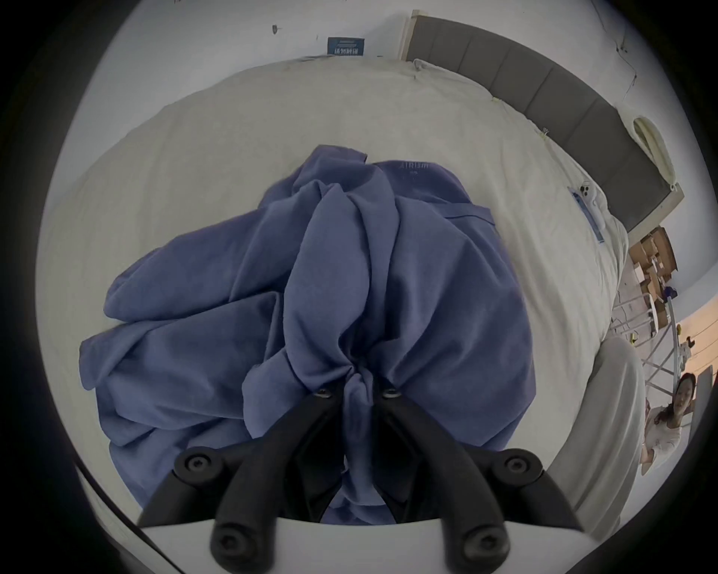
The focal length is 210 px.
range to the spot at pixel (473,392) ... 10.0 cm.
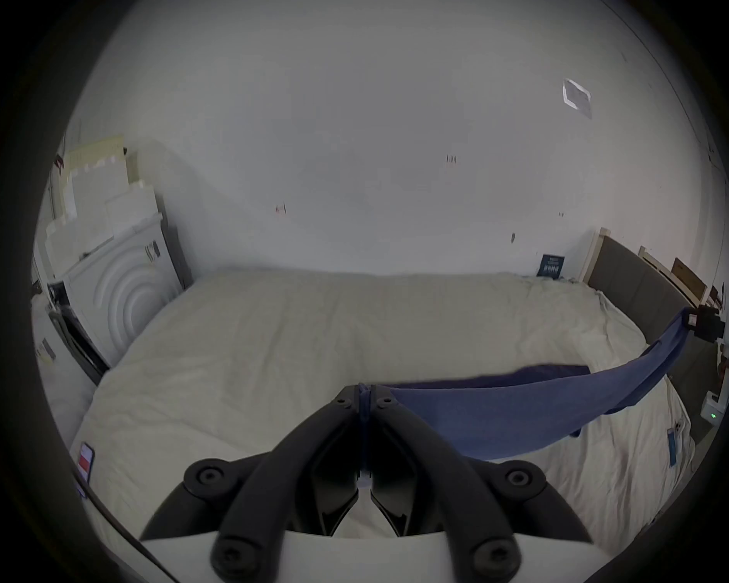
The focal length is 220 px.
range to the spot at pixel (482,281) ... 80.5 cm.
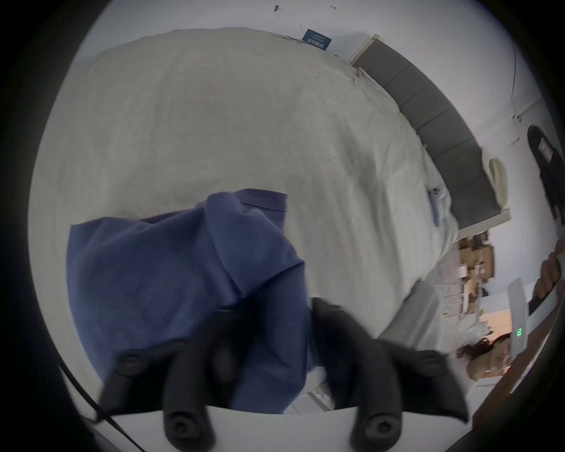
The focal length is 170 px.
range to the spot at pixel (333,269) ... 20.1 cm.
